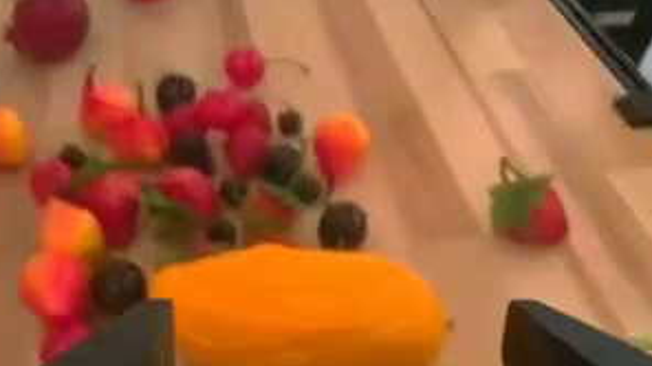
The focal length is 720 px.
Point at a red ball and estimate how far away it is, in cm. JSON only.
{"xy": [49, 25], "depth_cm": 43.5}
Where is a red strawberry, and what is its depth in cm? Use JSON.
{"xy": [529, 210], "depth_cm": 34.9}
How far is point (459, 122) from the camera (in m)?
0.428
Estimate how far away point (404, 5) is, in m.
0.519
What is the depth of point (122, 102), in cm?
38.8
